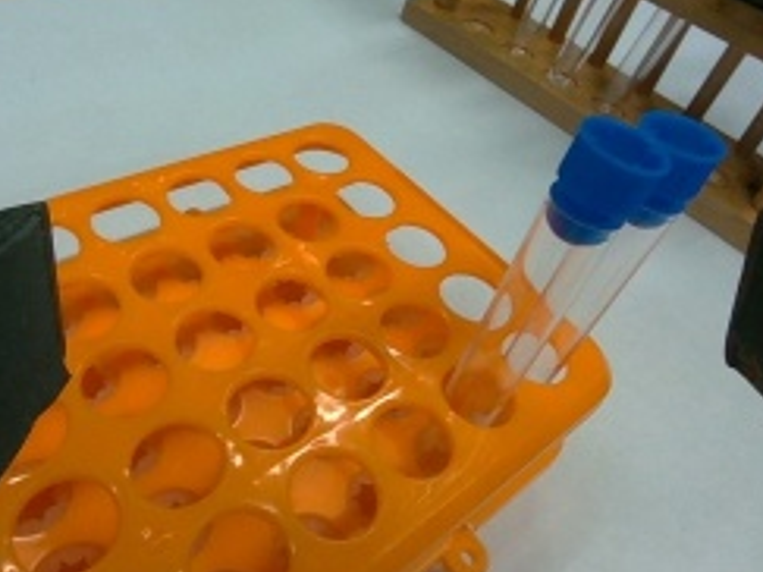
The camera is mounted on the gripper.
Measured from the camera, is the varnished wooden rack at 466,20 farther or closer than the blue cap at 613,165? Farther
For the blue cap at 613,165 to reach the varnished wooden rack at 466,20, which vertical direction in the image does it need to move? Up
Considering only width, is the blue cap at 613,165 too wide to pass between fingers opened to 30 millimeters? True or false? False
